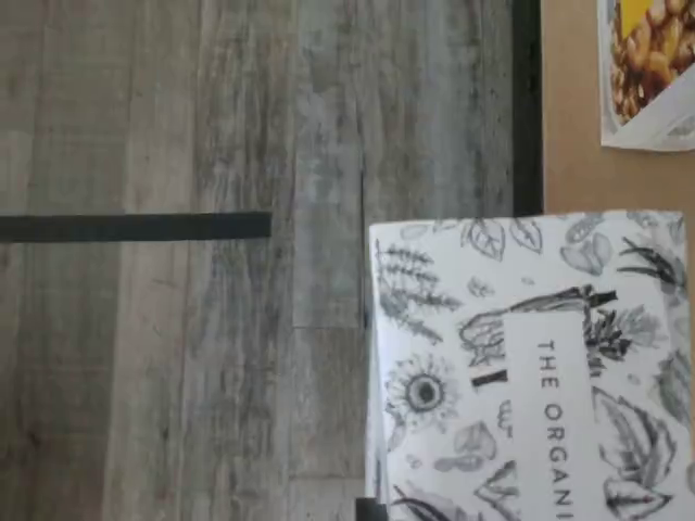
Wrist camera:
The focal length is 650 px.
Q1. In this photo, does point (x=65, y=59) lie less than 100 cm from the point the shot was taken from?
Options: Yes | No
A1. Yes

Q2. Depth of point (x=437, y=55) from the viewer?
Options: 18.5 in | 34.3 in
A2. 18.5 in

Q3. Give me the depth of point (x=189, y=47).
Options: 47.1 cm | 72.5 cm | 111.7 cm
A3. 47.1 cm

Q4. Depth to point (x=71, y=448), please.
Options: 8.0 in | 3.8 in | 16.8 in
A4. 16.8 in

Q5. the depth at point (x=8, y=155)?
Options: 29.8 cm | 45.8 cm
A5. 45.8 cm

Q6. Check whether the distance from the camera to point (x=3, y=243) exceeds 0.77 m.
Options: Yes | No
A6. No

